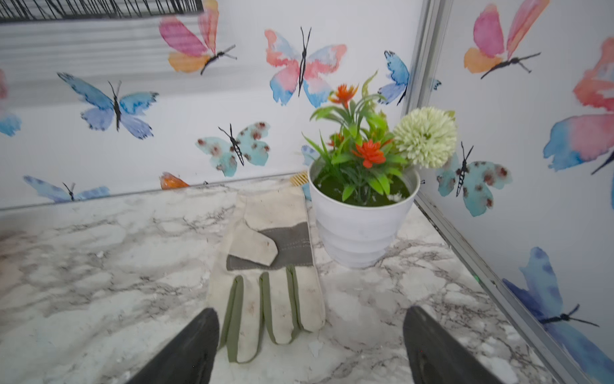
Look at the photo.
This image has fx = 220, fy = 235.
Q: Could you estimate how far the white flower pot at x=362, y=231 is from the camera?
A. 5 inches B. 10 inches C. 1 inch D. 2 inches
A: B
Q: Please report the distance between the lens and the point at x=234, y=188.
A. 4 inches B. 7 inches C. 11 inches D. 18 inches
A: D
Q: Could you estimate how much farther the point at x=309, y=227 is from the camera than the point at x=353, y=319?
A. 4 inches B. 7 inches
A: A
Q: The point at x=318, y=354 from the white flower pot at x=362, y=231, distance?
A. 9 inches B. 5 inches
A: B
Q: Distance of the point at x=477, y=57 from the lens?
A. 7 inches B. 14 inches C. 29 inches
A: B
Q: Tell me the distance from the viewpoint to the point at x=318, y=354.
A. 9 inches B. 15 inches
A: A
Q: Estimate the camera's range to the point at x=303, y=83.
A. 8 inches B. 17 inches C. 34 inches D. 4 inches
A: B
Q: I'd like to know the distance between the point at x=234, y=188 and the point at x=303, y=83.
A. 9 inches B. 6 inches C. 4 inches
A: A
